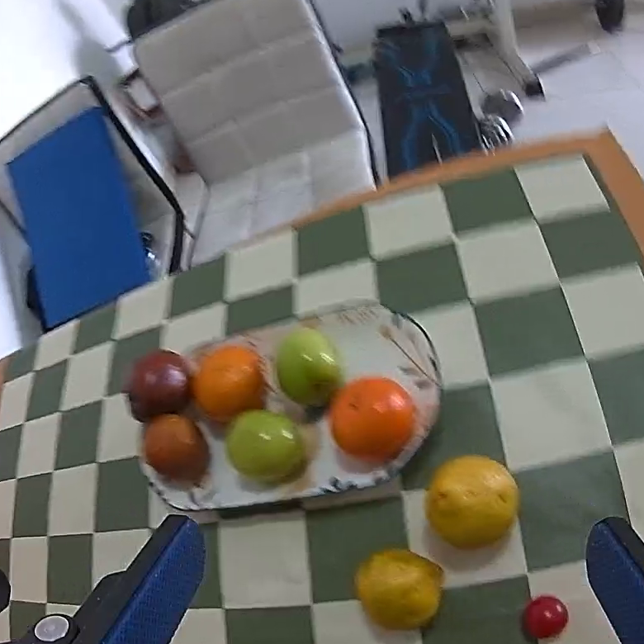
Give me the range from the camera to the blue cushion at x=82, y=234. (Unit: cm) About 92.7 centimetres.
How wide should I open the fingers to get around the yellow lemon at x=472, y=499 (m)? About 0.058 metres across.
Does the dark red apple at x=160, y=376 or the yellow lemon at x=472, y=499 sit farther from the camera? The dark red apple, by depth.
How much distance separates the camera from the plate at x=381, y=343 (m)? The camera is 0.421 metres from the plate at x=381, y=343.
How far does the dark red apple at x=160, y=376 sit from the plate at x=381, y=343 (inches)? It comes to 7.4 inches.
